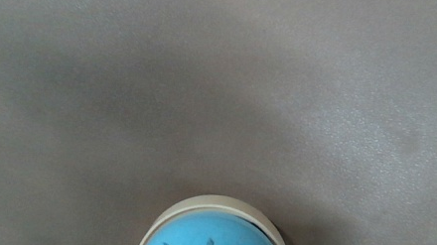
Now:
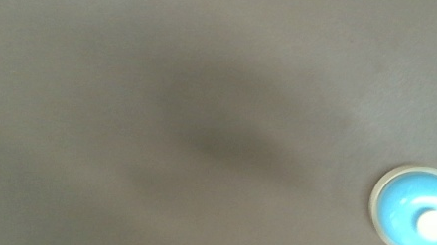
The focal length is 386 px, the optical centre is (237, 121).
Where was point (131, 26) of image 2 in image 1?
out of view
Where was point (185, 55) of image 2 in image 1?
[118, 3]
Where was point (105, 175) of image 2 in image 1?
out of view
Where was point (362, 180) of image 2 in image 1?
out of view
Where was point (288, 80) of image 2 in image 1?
[312, 62]
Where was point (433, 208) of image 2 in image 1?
out of view
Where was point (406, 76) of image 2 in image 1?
out of view
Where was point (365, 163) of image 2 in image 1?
out of view
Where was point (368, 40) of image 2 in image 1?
out of view
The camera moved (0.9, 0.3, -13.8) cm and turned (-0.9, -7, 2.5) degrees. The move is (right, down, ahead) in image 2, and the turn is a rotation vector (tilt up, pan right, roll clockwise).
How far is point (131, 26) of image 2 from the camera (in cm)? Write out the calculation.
Same point in image 1: out of view, so can't triangulate
Depth ≈ 30.5 cm
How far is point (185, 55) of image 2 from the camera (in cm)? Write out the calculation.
Same point in image 1: (118, 3)
Lens distortion: small
With the camera's turn undone = (118, 3) rotated by (0.9, 7, -2.5) degrees = (163, 4)
Disparity in y = 4 - 55 = -51 px
Pixels from centre = 4 - 121 = -117 px
Depth = (focal length · move down - pixels from centre · move ahead) / disparity = (386 · 0.3 - (-117) · (-13.8)) / (-51) = (115.8 - 1614.6) / (-51) = -1498.8 / (-51) = 29.4 cm
